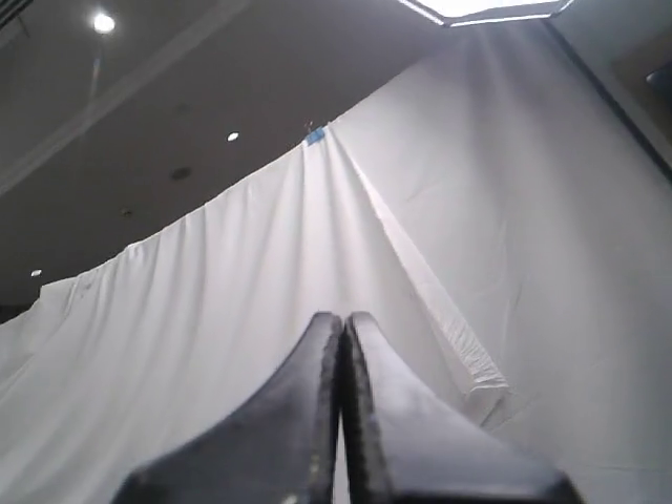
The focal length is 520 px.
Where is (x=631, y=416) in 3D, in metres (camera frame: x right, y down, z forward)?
(0.568, 0.356, 1.003)

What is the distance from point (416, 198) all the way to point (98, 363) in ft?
2.924

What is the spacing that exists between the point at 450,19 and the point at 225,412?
3.182 ft

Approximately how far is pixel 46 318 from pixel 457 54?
1277mm

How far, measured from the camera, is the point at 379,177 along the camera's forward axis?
1.194 meters

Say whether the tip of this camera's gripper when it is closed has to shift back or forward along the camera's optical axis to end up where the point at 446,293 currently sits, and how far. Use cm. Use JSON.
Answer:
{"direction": "forward", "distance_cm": 100.9}

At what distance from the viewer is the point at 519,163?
1111mm

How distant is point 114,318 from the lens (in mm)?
1323

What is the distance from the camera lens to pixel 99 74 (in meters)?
2.995

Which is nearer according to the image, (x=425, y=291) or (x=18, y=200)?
(x=425, y=291)

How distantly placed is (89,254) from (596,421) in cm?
457.0

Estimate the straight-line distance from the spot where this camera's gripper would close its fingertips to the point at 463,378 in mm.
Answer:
1035

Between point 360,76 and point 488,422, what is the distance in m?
2.440

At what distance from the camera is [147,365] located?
4.160ft

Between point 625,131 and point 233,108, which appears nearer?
point 625,131

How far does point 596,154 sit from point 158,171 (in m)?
3.328

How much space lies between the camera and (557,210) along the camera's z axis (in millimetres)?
1084

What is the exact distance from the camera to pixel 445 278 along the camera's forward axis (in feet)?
3.753

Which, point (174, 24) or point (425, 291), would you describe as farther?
point (174, 24)

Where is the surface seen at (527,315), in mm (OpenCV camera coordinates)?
(401, 177, 1087)

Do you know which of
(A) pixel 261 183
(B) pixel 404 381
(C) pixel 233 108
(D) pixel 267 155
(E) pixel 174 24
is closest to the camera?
(B) pixel 404 381

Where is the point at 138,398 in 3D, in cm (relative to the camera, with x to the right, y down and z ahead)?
(-47.6, 40.4, 125.7)

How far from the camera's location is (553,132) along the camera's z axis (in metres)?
1.095

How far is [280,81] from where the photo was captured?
10.228 ft

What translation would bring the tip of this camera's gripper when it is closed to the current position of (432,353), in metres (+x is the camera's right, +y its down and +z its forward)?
(0.205, 0.228, 0.988)

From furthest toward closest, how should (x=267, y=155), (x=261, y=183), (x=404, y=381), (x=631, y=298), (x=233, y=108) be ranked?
(x=267, y=155), (x=233, y=108), (x=261, y=183), (x=631, y=298), (x=404, y=381)

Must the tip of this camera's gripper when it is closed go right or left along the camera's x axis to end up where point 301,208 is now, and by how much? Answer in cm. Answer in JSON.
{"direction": "left", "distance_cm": 8.1}
